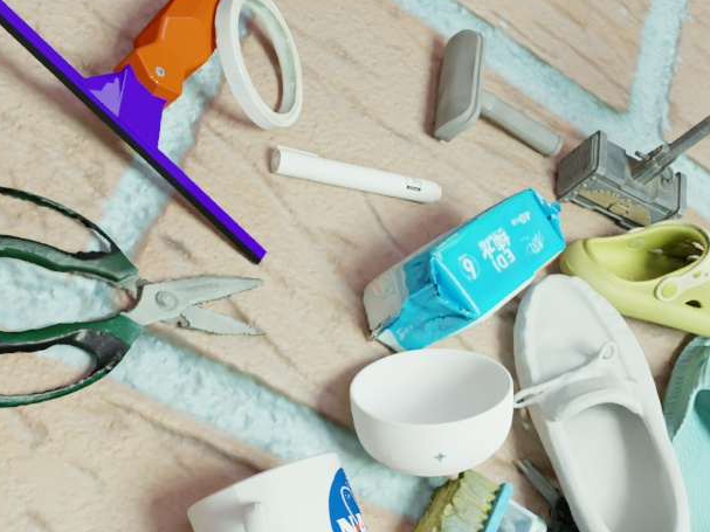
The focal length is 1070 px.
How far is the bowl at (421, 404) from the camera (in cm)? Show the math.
Edge pixels: (350, 412), (514, 412)
Physical size across the view ≈ 10.6 cm
Size in the image = 514 - 350 = 164 px
Distance = focal length · physical size / size in the image = 1070 · 10.6 / 164 = 69.2 cm
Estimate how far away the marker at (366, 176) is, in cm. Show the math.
Edge pixels: (268, 157), (440, 198)
Physical size across the view ≈ 12.7 cm
Size in the image = √((440 - 268)² + (198 - 157)²) = 177 px
Distance = focal length · physical size / size in the image = 1070 · 12.7 / 177 = 76.8 cm
